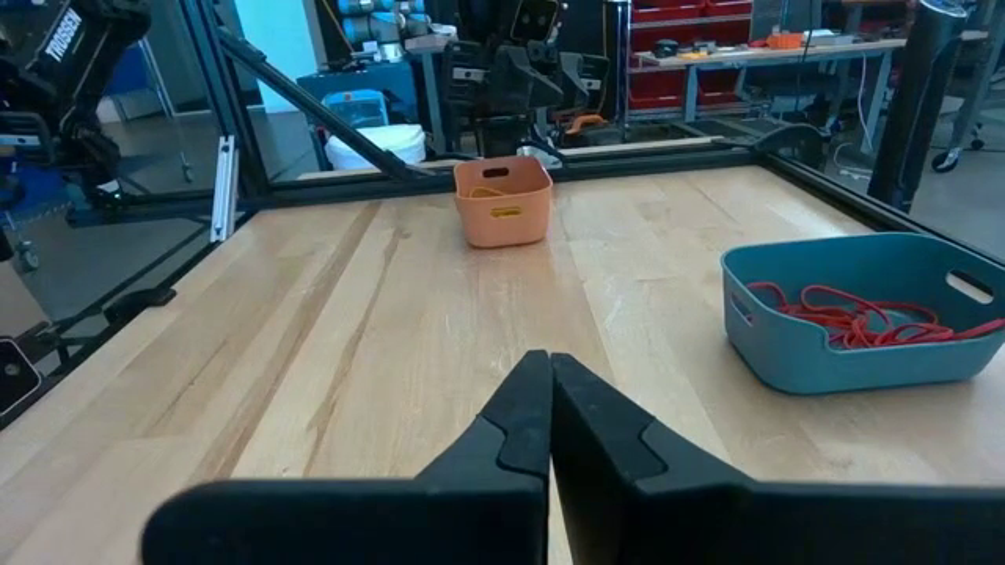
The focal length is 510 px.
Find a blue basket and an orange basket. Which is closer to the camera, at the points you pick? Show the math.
Blue basket: pixel (895, 267), depth ≈ 35.9 cm
Orange basket: pixel (511, 174), depth ≈ 64.1 cm
Comparison: 35.9 < 64.1
Closer: blue basket
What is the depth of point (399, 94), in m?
2.50
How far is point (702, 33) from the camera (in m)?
3.52
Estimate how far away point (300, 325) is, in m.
0.44
